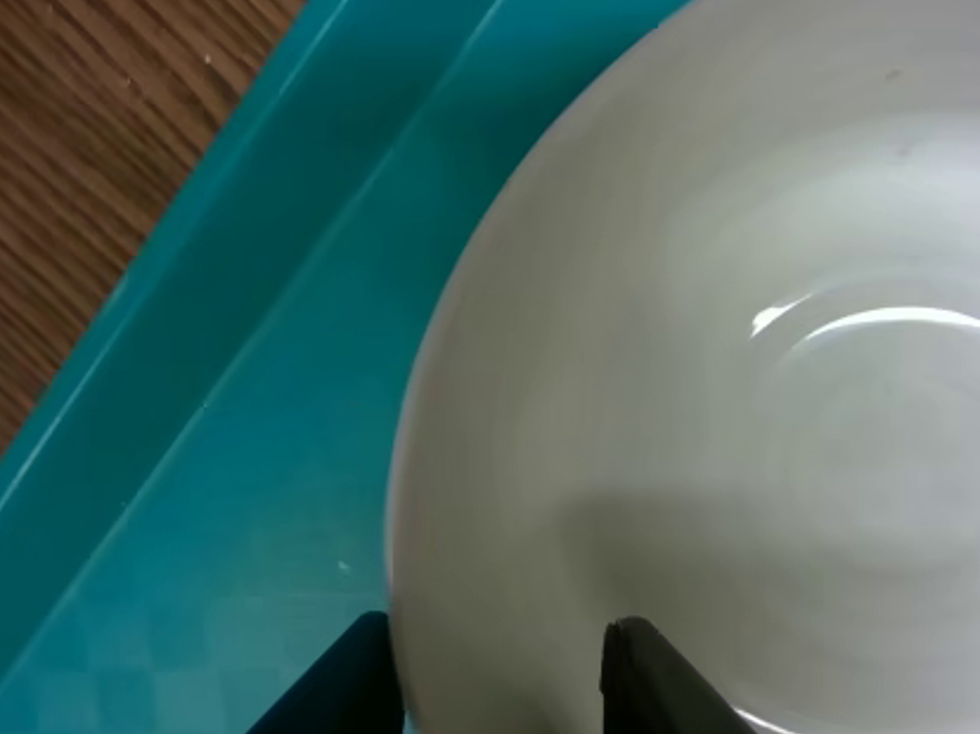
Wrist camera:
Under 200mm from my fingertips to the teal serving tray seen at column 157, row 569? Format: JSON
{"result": true}
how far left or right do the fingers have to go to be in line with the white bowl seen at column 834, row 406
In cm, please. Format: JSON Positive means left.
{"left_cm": -4.9}
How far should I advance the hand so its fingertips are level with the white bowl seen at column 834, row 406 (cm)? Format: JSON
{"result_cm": 2.9}
